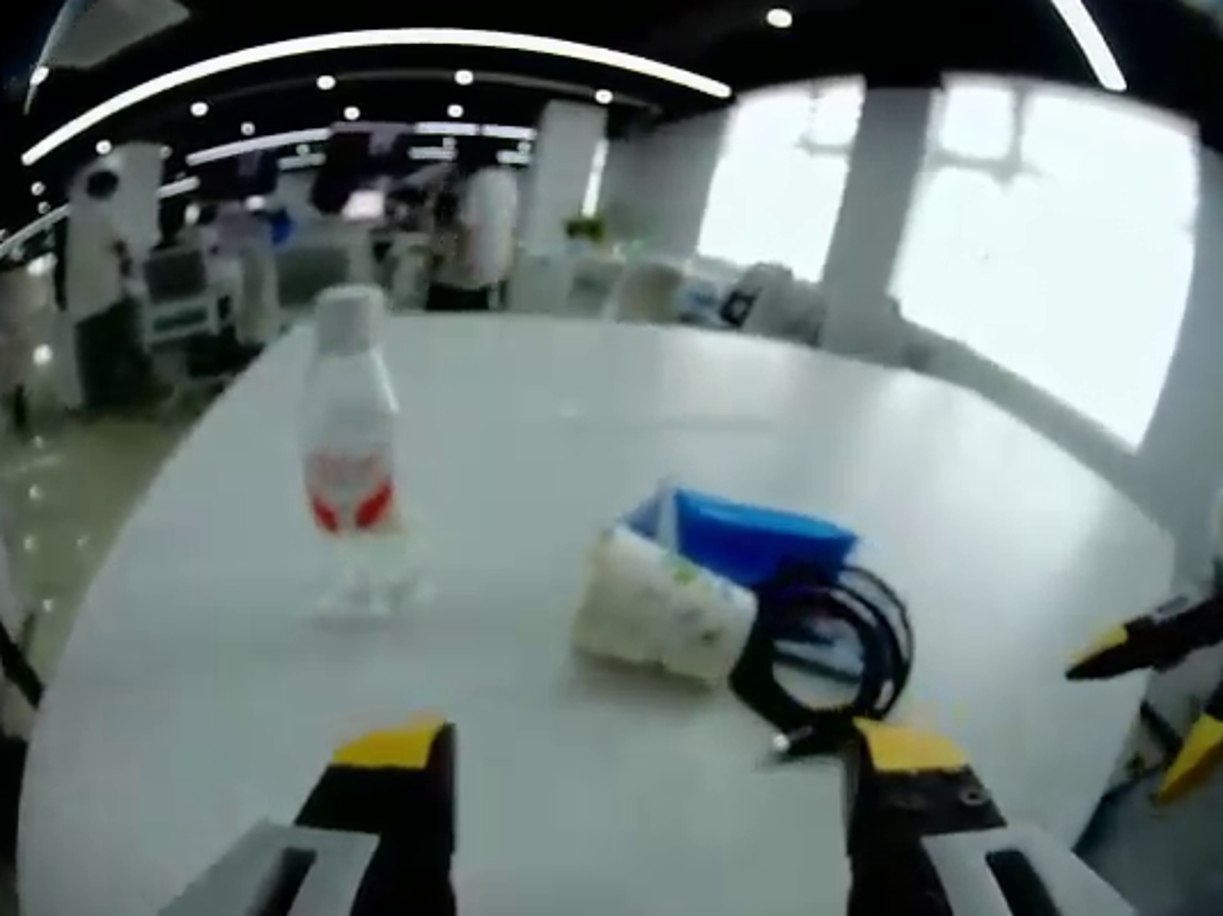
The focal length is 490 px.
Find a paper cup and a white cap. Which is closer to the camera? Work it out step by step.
Paper cup: pixel (655, 609), depth ≈ 22.0 cm
White cap: pixel (347, 311), depth ≈ 16.2 cm
Compare the depths: 16.2 < 22.0
Closer to the camera: white cap
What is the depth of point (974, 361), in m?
2.04
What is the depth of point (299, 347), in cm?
60.6
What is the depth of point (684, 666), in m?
0.23
